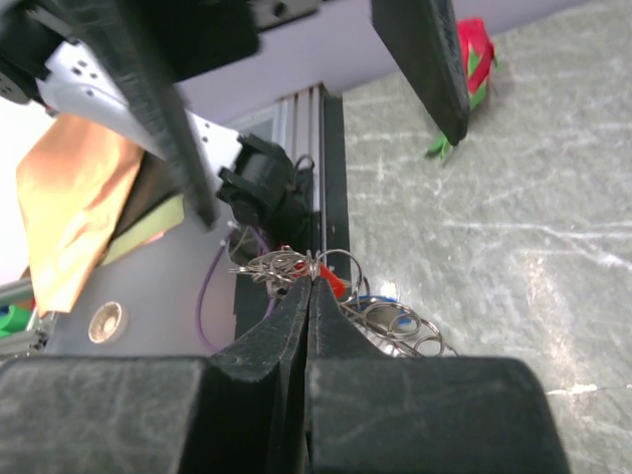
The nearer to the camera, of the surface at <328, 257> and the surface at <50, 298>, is the surface at <328, 257>.
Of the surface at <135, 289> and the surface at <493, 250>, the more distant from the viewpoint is the surface at <135, 289>.
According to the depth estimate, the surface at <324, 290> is 126 mm from the camera.
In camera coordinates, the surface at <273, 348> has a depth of 81 mm.
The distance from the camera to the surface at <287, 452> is 69 mm.
